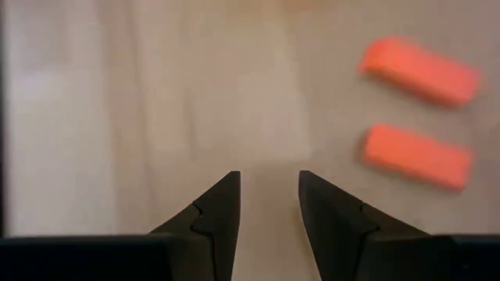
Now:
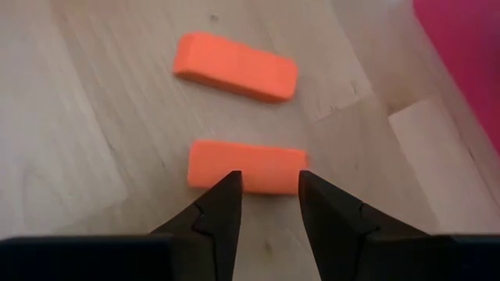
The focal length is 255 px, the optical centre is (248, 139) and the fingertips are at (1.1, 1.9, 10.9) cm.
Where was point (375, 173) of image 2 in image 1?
out of view
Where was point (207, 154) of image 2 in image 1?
[385, 137]
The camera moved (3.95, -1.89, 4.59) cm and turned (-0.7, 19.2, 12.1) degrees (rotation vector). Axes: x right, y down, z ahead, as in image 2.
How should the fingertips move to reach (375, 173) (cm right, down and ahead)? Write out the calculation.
In image 1: out of view, so can't triangulate
Estimated depth ≈ 13.4 cm
Right of the camera = (x - centre x) · depth / focal length = (375 - 248) · 13.4 / 255 = 6.7 cm
Down from the camera = (y - centre y) · depth / focal length = (173 - 139) · 13.4 / 255 = 1.8 cm
From the fingertips = (right, down, depth) - fingertips = (6.7, 1.8, 13.4) - (1.1, 1.9, 10.9) = (5.6, -0.1, 2.5) cm
Between the fingers? no
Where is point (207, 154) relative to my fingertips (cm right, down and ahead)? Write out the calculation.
In image 1: (385, 137)
Lens distortion: small
Without the rotation = (385, 137) rotated by (0.7, -19.2, -12.1) degrees = (286, 117)
Shift in x = 286 - 207 = 79 px
Pixels from centre = 286 - 248 = 38 px
Depth = (focal length · move right - pixels from centre · move ahead) / shift = (255 · 3.95 - 38 · 4.59) / 79 = (1007.25 - 174.42) / 79 = 832.83 / 79 = 10.5 cm
Right of the camera = (x - centre x) · depth / focal length = (207 - 248) · 10.5 / 255 = -1.7 cm
Down from the camera = (y - centre y) · depth / focal length = (154 - 139) · 10.5 / 255 = 0.6 cm
From the fingertips = (right, down, depth) - fingertips = (-1.7, 0.6, 10.5) - (1.1, 1.9, 10.9) = (-2.8, -1.3, -0.4) cm
Between the fingers? maybe
